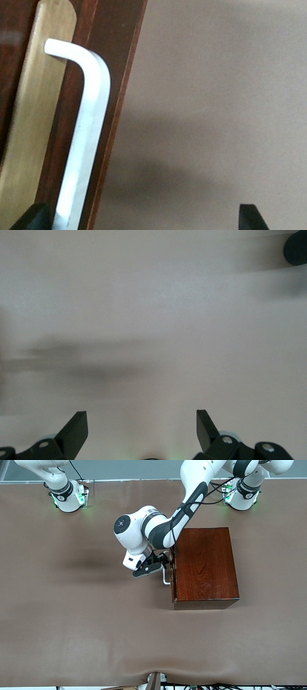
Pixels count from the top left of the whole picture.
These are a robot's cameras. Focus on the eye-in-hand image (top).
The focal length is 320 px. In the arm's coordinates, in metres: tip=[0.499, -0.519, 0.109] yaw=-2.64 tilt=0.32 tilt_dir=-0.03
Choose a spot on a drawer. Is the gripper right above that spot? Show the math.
Drawer: at (24, 66)
Where the gripper would land: (191, 180)
Error right in the picture ≈ -0.038 m
Error up in the picture ≈ 0.076 m
Picture right, in the arm's axes = (cos(yaw), sin(yaw)) = (cos(-2.64), sin(-2.64)) = (-0.877, -0.481)
Picture up, in the arm's axes = (-sin(yaw), cos(yaw)) = (0.481, -0.877)
Move = error right * picture right + error up * picture up = -0.038 * (-0.877, -0.481) + 0.076 * (0.481, -0.877) = (0.070, -0.048) m
New position = tip + move = (0.499, -0.519) + (0.070, -0.048) = (0.569, -0.567) m
Length of the move = sqrt(0.070^2 + (-0.048)^2) = 0.085 m
Lined up (within 0.02 m)? 0.085 >= 0.02, so no
